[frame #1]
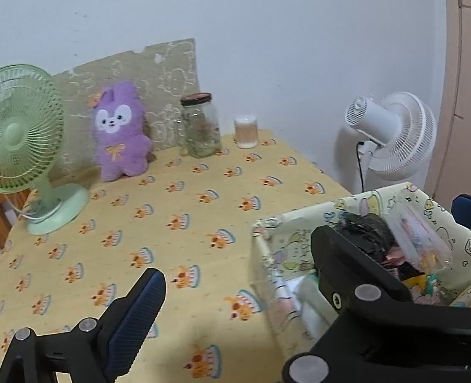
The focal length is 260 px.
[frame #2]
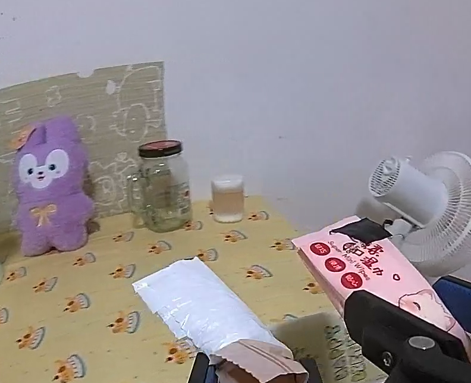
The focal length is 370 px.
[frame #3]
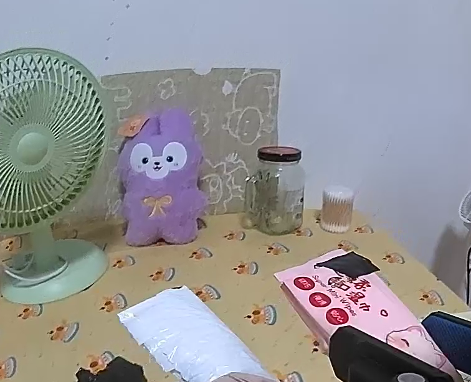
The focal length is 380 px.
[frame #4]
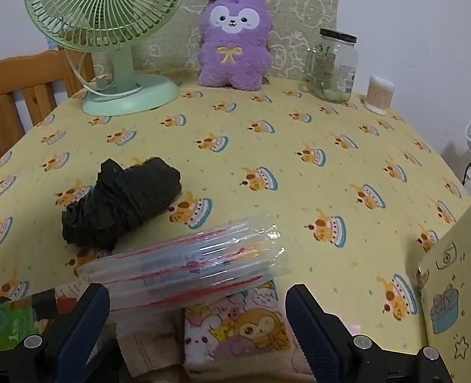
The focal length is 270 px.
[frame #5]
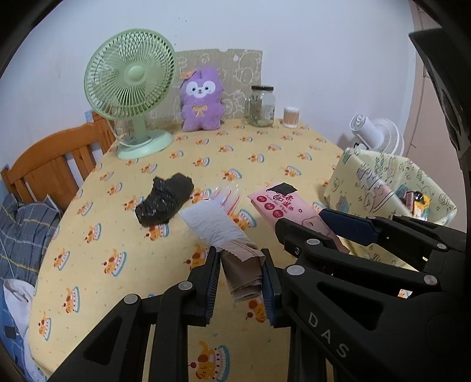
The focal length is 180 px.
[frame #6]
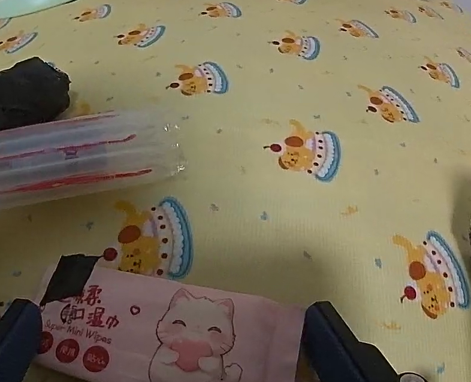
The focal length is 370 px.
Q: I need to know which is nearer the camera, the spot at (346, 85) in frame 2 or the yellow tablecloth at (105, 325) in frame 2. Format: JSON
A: {"answer": "yellow tablecloth at (105, 325) in frame 2"}
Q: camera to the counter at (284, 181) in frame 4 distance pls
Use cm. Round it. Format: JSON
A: {"answer_cm": 26}
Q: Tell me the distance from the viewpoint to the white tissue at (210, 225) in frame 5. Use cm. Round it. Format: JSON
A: {"answer_cm": 12}
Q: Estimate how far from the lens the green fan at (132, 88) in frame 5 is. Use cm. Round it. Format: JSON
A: {"answer_cm": 26}
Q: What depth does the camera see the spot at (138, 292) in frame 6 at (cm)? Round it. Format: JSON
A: {"answer_cm": 11}
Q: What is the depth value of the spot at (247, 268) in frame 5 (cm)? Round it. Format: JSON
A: {"answer_cm": 10}
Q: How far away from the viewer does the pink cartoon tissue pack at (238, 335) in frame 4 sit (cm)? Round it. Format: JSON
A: {"answer_cm": 11}
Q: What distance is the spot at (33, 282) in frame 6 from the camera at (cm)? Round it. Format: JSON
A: {"answer_cm": 12}
